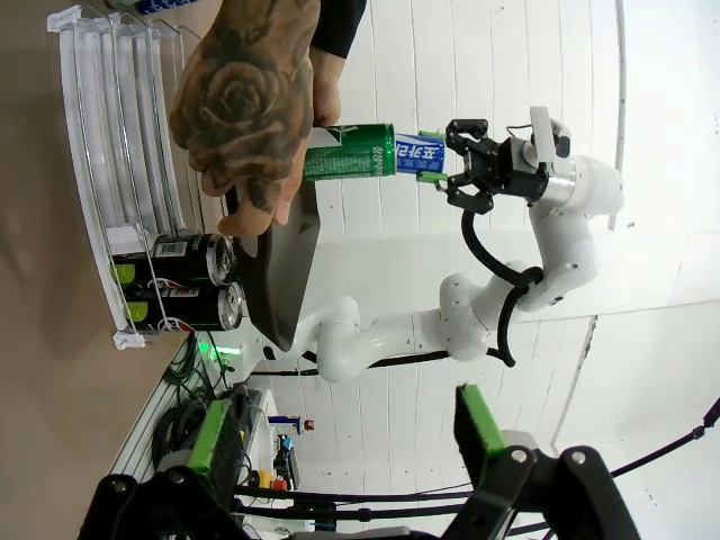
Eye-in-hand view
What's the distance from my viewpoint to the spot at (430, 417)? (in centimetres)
264.6 cm

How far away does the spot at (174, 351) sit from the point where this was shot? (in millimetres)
568 mm

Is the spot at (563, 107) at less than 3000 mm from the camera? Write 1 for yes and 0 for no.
1

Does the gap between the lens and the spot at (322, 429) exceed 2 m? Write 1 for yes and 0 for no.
1

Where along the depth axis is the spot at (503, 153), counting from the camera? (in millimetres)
508 mm

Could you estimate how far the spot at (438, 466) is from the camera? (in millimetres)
2821 mm

